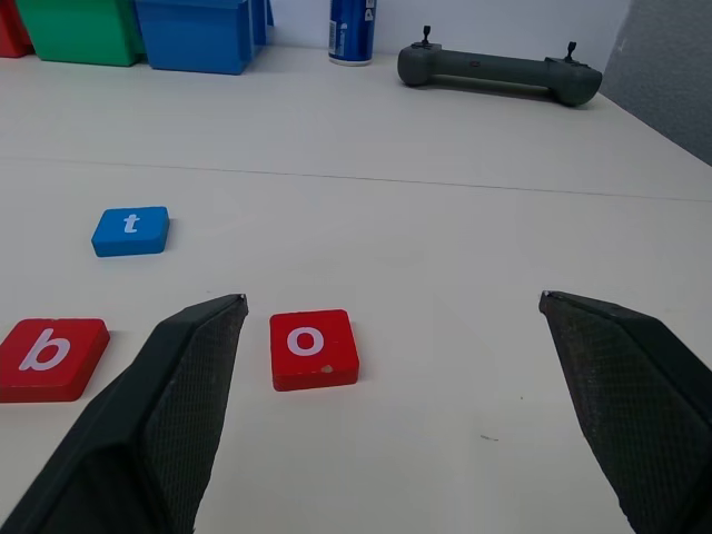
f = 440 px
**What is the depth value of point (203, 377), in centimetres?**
7.5 cm

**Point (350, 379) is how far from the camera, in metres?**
0.171 m

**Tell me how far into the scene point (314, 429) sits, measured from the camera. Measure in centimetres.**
15.7 cm

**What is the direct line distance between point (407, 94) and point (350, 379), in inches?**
16.0 in

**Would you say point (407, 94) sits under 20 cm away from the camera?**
no

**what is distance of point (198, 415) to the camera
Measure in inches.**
2.9 in

